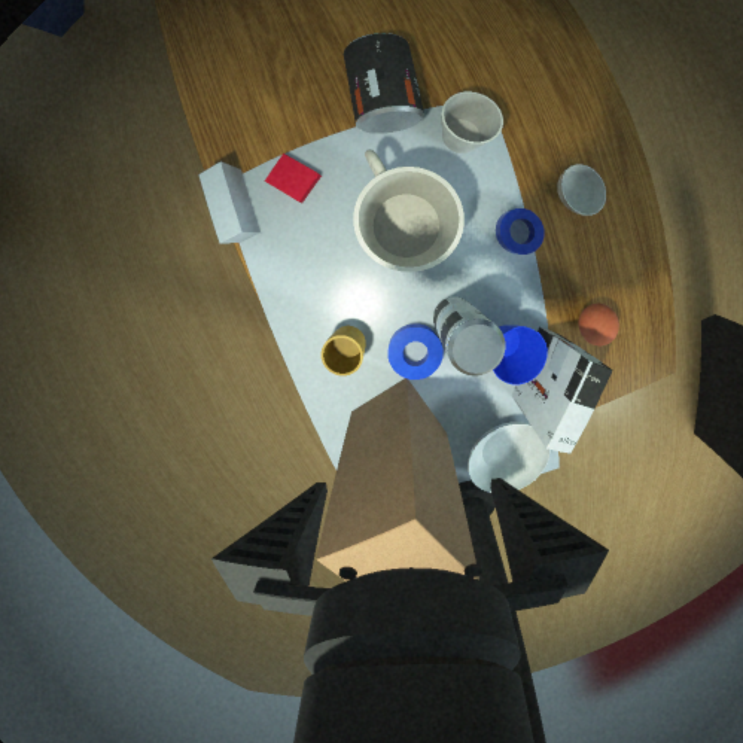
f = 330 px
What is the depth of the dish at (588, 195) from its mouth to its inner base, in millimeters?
20 millimeters.
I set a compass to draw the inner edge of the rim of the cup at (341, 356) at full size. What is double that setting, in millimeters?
42 millimeters.
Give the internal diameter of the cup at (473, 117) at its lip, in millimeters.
58 millimeters.
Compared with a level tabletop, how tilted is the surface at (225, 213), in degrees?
1°.
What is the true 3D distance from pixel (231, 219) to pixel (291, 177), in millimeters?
85 millimeters.
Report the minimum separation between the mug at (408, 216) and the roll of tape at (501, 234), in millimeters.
64 millimeters.
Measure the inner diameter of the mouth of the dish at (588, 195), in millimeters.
63 millimeters.
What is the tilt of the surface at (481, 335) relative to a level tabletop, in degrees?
0°.
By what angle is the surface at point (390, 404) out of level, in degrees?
90°.
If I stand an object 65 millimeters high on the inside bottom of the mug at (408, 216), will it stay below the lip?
Yes.
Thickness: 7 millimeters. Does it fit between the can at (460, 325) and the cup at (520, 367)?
Yes.
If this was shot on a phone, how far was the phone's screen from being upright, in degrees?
68°.
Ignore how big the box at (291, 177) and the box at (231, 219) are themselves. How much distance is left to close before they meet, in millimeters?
29 millimeters.
